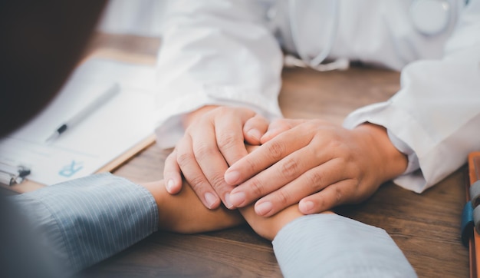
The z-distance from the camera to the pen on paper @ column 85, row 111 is 879 mm.
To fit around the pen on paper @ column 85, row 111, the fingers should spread 11 mm.
